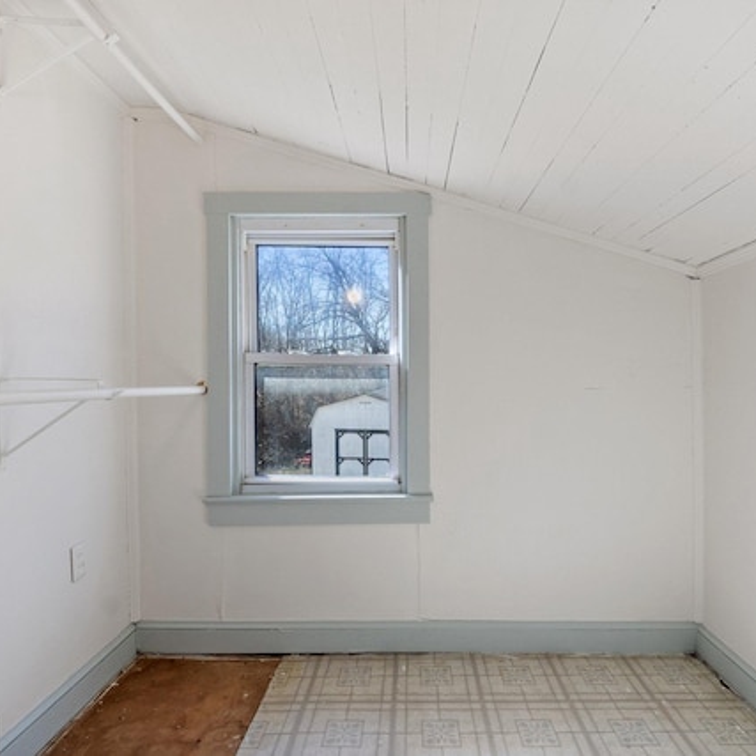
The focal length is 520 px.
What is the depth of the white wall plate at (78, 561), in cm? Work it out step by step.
Opposite edges: (76, 544), (78, 581)
Actual size ≈ 12.8 cm
Size in the image = √((78 - 76)² + (581 - 544)²) = 37 px
Distance = focal length × actual size / size in the image = 520 × 12.8 / 37 = 179.9 cm
